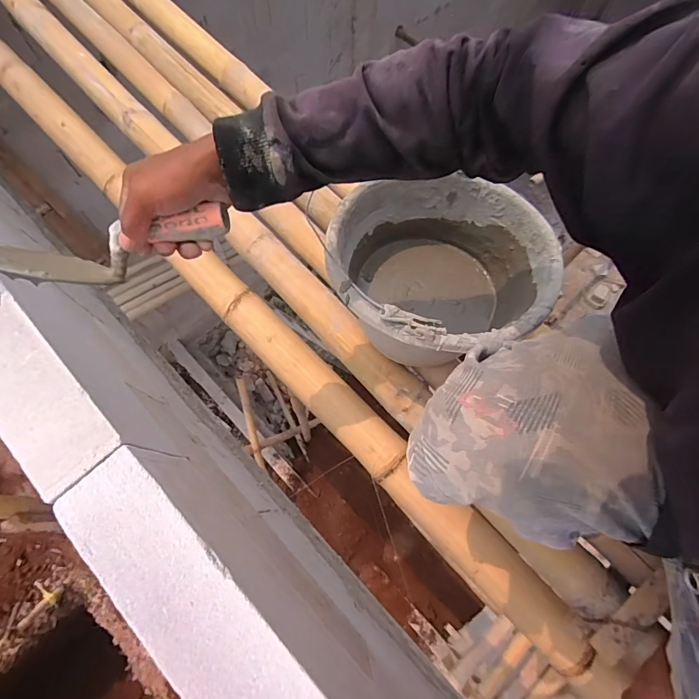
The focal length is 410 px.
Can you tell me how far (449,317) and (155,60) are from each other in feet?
2.72

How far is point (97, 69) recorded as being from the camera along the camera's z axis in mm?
863

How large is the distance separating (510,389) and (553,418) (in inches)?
1.15

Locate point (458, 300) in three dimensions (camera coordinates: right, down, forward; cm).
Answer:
(16.4, -7.4, 61.8)

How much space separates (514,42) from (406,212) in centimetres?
32.4

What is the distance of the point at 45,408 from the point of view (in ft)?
1.57

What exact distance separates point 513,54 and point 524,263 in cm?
32.2

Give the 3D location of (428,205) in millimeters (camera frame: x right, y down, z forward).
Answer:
(114, -208, 590)

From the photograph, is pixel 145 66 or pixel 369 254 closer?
pixel 369 254

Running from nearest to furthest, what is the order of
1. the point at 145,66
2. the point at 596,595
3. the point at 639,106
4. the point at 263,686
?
the point at 639,106, the point at 263,686, the point at 596,595, the point at 145,66

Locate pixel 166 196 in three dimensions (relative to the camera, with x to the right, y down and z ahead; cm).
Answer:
(-14.7, -12.2, 32.8)

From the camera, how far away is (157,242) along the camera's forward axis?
1.237 ft

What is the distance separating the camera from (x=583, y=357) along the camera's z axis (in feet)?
0.94

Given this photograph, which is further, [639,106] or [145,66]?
[145,66]

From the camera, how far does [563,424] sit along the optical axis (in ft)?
0.80

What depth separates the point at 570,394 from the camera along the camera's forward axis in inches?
9.92

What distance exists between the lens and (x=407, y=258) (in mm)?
643

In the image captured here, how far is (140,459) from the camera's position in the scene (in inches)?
18.28

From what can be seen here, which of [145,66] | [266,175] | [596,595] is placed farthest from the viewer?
[145,66]

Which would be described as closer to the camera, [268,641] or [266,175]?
[266,175]

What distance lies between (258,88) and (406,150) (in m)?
0.65

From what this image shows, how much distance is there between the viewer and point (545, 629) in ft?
2.06

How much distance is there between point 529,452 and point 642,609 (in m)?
0.49
